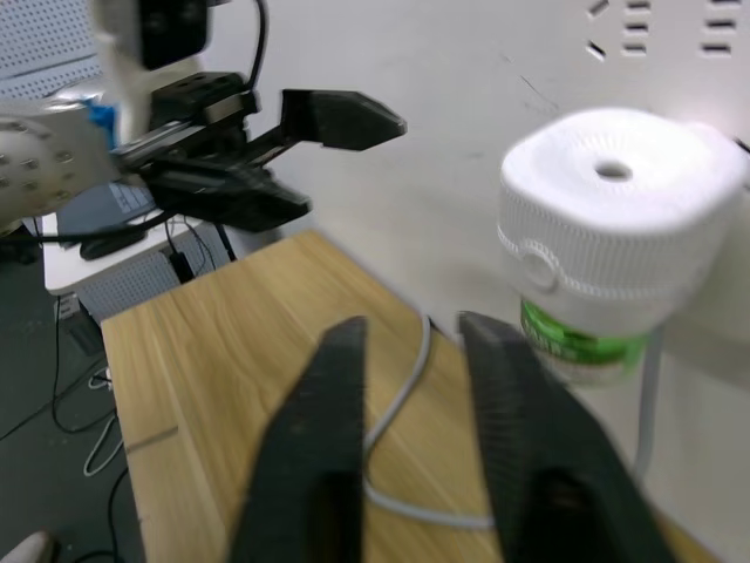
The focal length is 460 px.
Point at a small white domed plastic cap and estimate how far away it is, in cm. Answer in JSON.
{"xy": [621, 198], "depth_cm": 12.9}
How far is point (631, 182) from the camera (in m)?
0.135
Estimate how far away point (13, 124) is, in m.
0.204
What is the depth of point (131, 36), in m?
0.191
